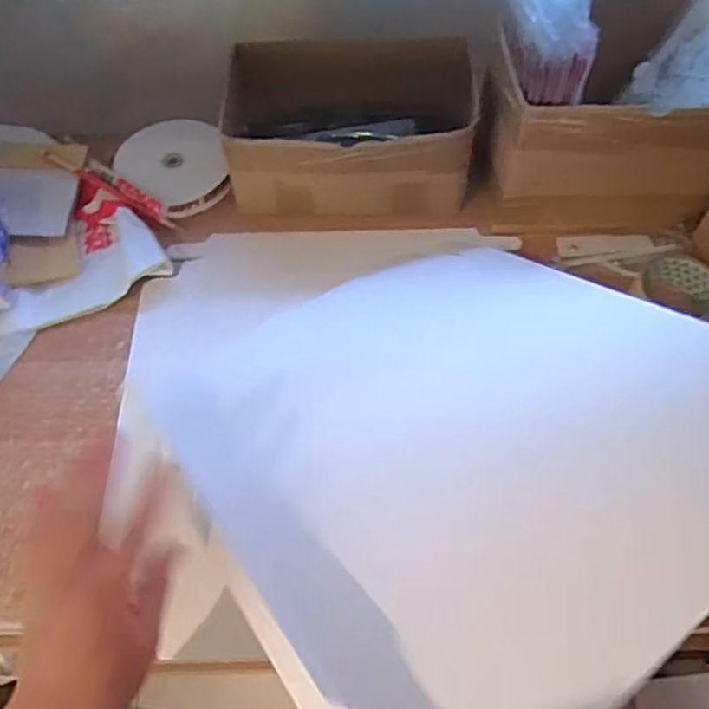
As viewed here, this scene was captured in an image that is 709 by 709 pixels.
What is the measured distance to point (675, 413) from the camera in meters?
0.41

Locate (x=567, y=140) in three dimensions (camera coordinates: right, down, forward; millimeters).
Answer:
(200, -201, 577)

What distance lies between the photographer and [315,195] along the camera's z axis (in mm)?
690

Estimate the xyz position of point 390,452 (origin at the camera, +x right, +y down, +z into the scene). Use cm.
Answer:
(2.7, 7.2, 45.4)

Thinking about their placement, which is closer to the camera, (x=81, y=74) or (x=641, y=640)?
(x=641, y=640)

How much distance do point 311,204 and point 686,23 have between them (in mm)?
430

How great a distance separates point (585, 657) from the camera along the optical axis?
312 mm

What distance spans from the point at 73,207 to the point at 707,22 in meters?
0.70

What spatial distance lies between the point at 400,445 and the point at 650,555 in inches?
7.01

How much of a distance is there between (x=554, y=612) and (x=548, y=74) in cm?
41.6

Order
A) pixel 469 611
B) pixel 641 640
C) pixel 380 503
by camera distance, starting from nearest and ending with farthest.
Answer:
pixel 641 640 → pixel 469 611 → pixel 380 503

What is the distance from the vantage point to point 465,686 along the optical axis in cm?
31.1

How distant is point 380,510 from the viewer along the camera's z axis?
0.41 metres

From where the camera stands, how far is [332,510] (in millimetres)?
415

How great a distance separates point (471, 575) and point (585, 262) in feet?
1.46

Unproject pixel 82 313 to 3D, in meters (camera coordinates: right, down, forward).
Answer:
(-0.294, -0.045, 0.665)

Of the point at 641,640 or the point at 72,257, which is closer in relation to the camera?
the point at 641,640

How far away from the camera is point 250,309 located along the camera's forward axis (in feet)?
2.05

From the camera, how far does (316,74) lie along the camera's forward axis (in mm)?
690

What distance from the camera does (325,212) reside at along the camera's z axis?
711 mm

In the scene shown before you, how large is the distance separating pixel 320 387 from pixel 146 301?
0.837ft

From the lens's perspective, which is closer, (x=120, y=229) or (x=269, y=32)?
(x=120, y=229)

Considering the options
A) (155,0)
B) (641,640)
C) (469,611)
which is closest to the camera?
(641,640)
